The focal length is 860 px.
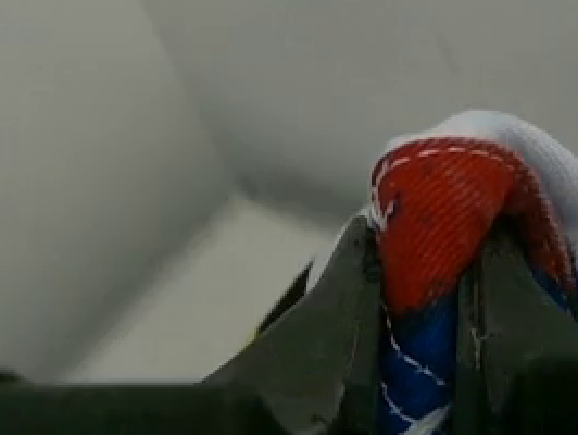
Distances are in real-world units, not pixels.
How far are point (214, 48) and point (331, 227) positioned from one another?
0.717 ft

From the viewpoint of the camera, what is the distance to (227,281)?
0.87 m

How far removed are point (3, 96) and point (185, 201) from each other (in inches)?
9.33

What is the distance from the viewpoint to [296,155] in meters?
0.84

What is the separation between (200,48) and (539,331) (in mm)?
753

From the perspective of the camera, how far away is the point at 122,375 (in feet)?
2.73

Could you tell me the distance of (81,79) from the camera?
795mm

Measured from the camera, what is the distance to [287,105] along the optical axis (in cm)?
78.5

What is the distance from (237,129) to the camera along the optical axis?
0.88 m

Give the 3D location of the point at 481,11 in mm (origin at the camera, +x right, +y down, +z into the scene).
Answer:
(130, -140, 549)

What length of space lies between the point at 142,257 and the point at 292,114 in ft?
0.78

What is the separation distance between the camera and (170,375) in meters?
0.81

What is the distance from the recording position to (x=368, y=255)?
120mm

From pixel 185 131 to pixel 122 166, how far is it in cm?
7.7

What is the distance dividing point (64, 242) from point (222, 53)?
0.24 m

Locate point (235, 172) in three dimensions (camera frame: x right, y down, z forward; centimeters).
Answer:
(-5.7, -5.4, 95.8)

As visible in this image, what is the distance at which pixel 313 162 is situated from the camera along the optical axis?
0.83m

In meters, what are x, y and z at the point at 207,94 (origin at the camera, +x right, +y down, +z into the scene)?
(-0.081, -0.127, 0.866)
